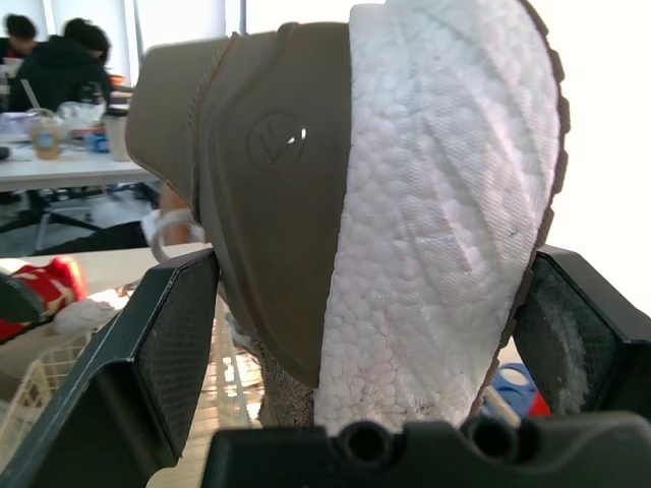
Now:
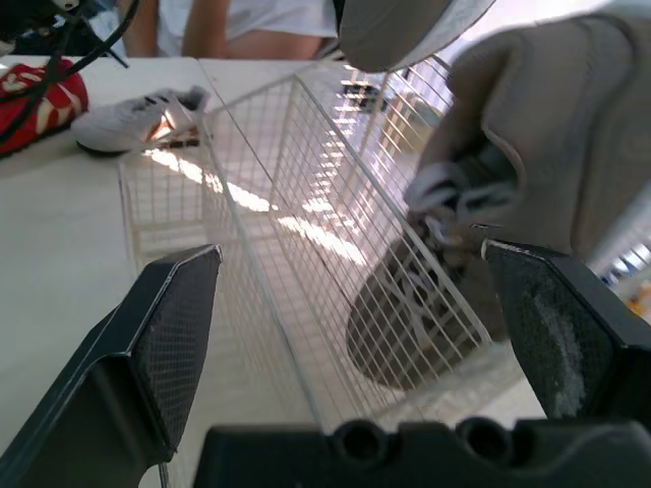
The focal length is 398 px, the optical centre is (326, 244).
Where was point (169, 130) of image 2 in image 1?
hidden
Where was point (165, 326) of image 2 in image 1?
on the gripper
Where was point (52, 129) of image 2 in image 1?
[41, 319]
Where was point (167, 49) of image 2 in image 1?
[200, 236]
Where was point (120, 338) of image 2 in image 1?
on the gripper
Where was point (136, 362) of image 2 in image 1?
on the gripper
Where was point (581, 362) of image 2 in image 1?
on the gripper
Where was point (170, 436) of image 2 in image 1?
on the gripper
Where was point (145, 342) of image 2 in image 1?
on the gripper
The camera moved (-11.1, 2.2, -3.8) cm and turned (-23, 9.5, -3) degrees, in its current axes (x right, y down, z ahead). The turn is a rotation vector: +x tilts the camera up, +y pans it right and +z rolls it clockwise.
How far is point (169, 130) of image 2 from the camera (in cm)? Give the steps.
Match in image 1: hidden, so can't triangulate
Depth by eye ≈ 46.5 cm
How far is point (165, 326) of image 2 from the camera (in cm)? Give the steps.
Match in image 1: it moves with the camera, so can't triangulate
Depth by eye ≈ 6.9 cm
